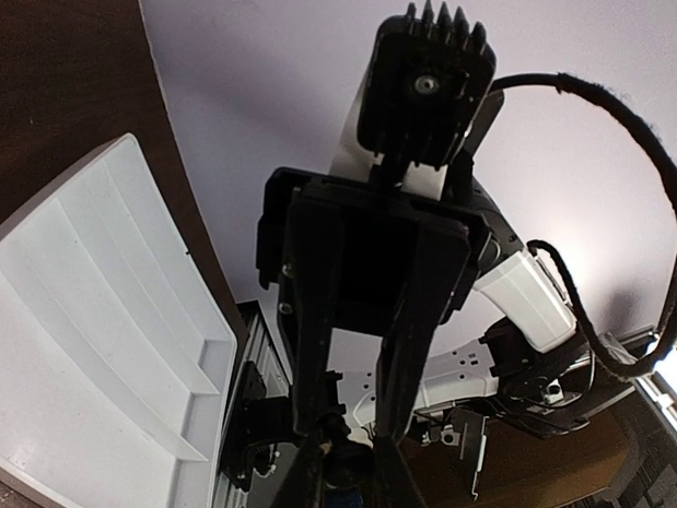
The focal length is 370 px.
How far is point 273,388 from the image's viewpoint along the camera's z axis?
2.037ft

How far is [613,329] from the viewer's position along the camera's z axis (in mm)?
655

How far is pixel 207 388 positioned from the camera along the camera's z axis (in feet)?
1.171

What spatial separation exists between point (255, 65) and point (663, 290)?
938mm

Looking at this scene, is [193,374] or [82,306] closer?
[82,306]

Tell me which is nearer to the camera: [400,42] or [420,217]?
[400,42]

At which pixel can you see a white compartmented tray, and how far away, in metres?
(84, 339), 0.193 metres

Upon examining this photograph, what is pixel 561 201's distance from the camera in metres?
0.542

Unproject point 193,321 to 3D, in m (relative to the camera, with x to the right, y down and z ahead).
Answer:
(-0.170, 0.078, 0.403)

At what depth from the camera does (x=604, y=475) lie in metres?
2.073

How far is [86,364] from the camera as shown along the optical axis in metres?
0.207

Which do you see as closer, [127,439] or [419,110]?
[419,110]

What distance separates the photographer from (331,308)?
0.117 meters

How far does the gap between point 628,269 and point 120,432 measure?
2.792ft

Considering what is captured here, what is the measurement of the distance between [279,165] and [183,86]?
18.9 cm

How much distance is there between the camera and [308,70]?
468 mm

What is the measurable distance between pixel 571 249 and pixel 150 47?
77.1 centimetres

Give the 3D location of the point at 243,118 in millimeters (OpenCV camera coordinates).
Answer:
(-136, -193, 490)
